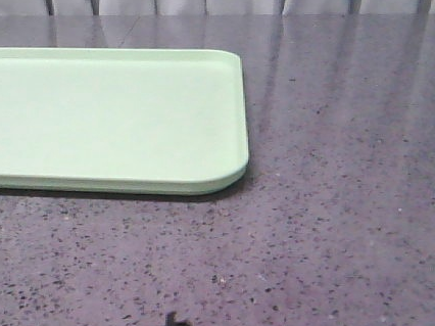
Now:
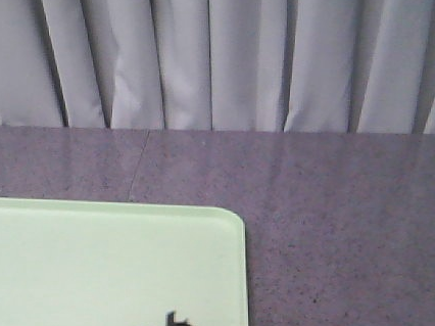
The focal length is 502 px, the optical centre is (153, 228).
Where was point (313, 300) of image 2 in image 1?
[317, 112]
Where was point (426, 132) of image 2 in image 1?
[431, 12]
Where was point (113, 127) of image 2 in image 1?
[101, 14]
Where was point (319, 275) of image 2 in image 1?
[322, 96]
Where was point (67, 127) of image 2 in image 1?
[52, 15]
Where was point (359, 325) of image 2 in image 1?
[368, 126]
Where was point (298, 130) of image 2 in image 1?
[297, 12]
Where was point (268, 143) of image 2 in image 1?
[265, 21]
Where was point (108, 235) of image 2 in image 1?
[93, 73]
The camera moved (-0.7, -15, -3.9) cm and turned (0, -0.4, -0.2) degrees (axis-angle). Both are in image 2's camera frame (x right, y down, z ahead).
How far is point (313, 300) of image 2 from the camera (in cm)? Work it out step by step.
Same point in image 1: (317, 112)
Lens distortion: small
With the camera's turn undone = (317, 112) rotated by (0, 0.4, 0.2) degrees = (321, 112)
Shift in y = 112 - 300 = -188 px
Pixels from centre = 112 - 228 = -116 px
Depth = (focal length * move down - pixels from centre * move ahead) / shift = (502 * (-15) - (-116) * (-3.9)) / (-188) = (-7530 - 452.4) / (-188) = -7982.4 / (-188) = 42.5 cm
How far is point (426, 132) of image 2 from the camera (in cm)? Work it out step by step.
Same point in image 1: (431, 12)
Lens distortion: small
With the camera's turn undone = (431, 12) rotated by (0, 0.4, 0.2) degrees = (436, 12)
Shift in y = 12 - 132 = -120 px
Pixels from centre = 12 - 228 = -216 px
Depth = (focal length * move down - pixels from centre * move ahead) / shift = (502 * (-15) - (-216) * (-3.9)) / (-120) = (-7530 - 842.4) / (-120) = -8372.4 / (-120) = 69.8 cm
